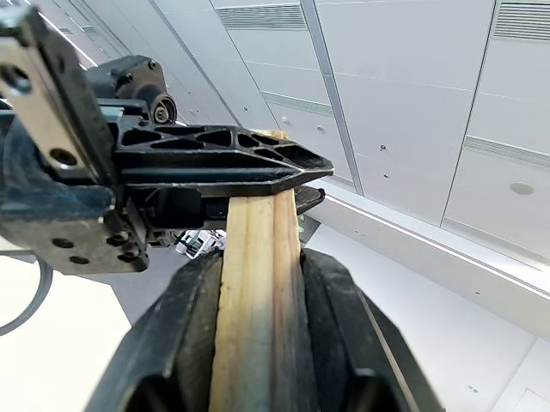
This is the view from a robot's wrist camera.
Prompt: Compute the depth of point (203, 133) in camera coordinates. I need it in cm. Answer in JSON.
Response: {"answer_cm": 10}

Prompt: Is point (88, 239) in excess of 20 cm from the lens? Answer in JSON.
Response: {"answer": false}

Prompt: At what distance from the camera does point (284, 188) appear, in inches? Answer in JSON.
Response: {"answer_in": 4}

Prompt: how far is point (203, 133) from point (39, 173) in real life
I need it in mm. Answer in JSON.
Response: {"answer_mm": 57}

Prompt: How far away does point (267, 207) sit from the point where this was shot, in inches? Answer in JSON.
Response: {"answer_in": 4}

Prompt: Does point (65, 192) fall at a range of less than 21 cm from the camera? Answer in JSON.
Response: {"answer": true}

